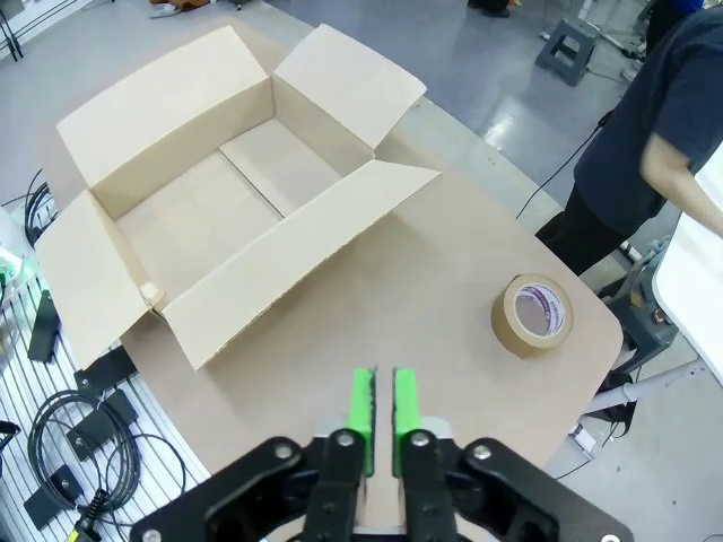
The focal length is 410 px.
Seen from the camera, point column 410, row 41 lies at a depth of 230.3 centimeters.
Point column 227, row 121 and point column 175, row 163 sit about 11.2 centimeters from each other.
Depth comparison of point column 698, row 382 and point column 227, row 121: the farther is point column 698, row 382.
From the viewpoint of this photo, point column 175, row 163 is 59.6 centimeters away.
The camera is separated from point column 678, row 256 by 66.2 centimeters.
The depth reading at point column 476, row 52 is 232.2 centimeters.
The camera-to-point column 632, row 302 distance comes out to 114.7 centimeters.
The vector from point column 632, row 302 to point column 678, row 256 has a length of 55.7 centimeters.
